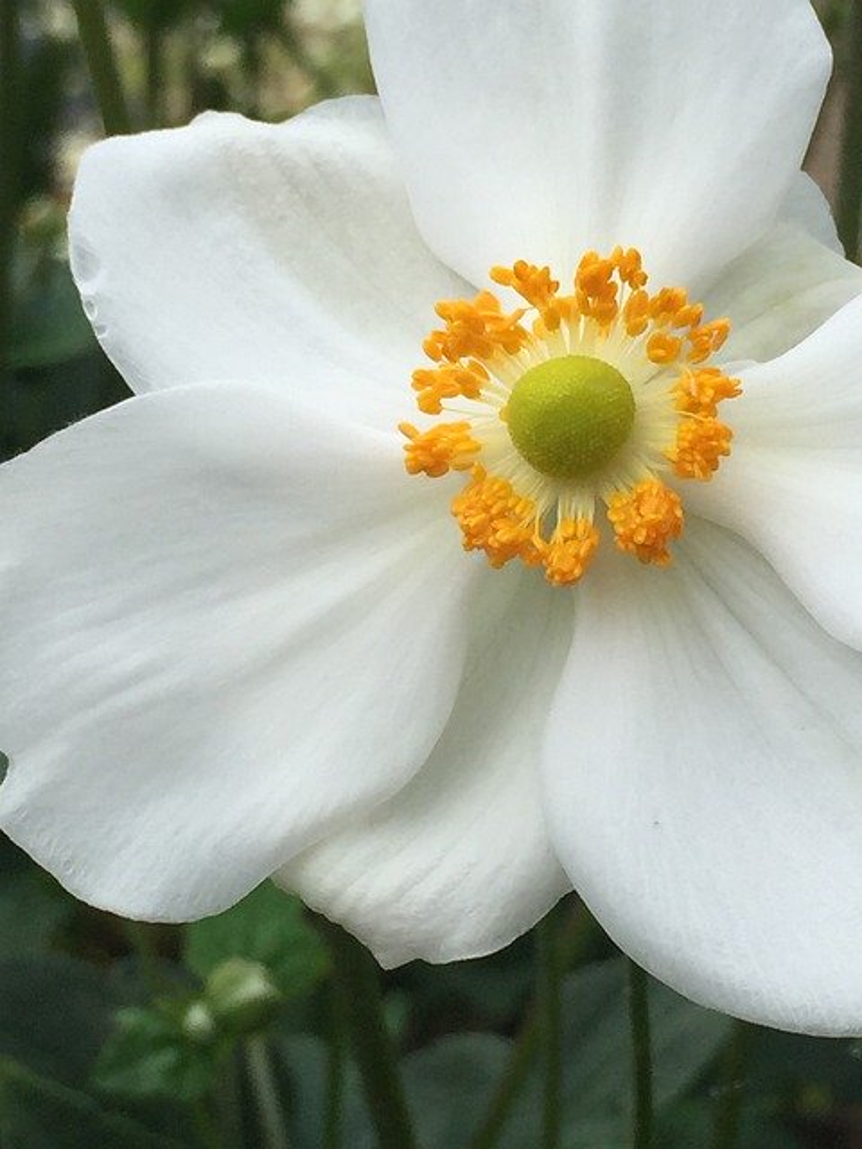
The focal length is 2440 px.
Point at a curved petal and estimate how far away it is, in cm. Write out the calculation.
Position in the image: (257, 255)
Edge pixels: (70, 219), (462, 295)
Size in pixels = √((462 - 70)² + (295 - 219)²) = 399 px
Real size ≈ 2.4 cm
Depth = focal length × real size / size in pixels = 2440 × 2.4 / 399 = 14.7 cm
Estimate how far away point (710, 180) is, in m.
0.141
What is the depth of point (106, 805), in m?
0.138
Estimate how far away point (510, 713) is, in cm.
14.5
